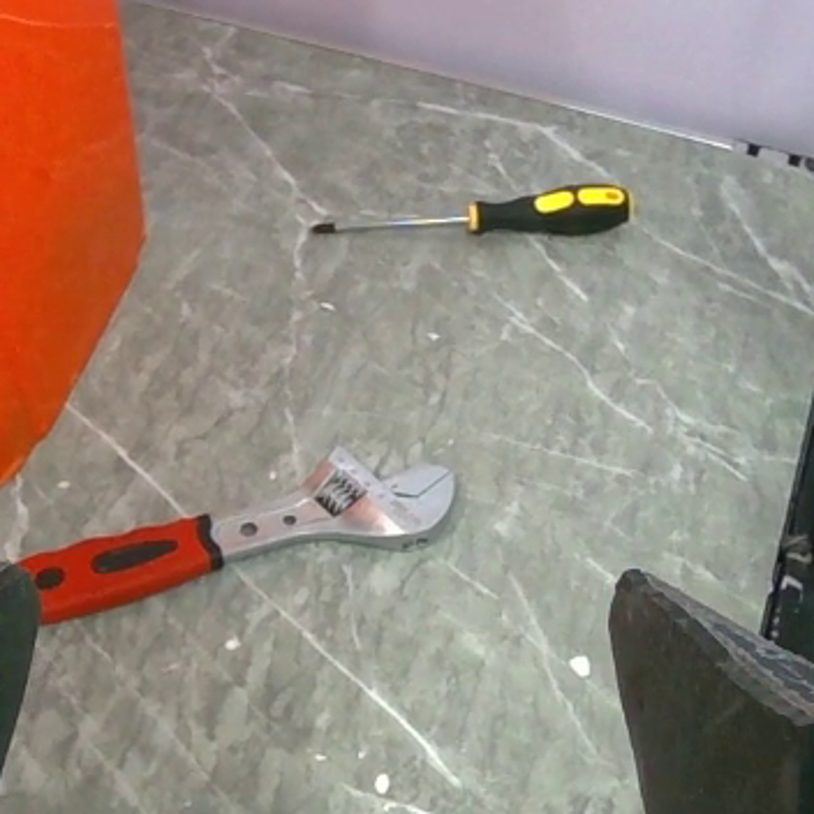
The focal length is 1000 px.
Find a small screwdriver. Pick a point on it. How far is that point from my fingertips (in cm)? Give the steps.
Where the fingertips would meet: at (319, 586), depth ≈ 14.9 cm
Small screwdriver: at (576, 209), depth ≈ 62.1 cm
Ahead = object depth − fingertip depth = 62.1 − 14.9 = 47.2 cm
Right of the fingertips ≈ 14.1 cm
Down from the fingertips ≈ -17.9 cm
Total distance = √(ahead² + right² + down²) = √(47.2² + 14.1² + (-17.9)²) = 52.4 cm
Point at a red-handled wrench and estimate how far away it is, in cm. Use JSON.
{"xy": [352, 507], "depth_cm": 49.5}
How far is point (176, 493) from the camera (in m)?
0.516
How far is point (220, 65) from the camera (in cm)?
75.8
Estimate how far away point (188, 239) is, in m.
0.636
